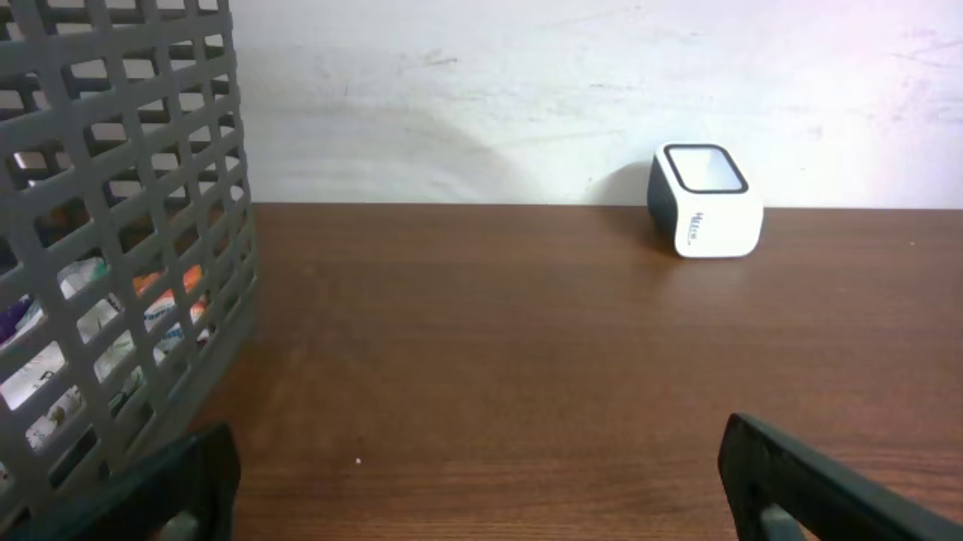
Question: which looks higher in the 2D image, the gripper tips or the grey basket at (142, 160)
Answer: the grey basket at (142, 160)

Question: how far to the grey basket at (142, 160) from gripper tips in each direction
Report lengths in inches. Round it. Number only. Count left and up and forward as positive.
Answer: (+5, +1, +5)

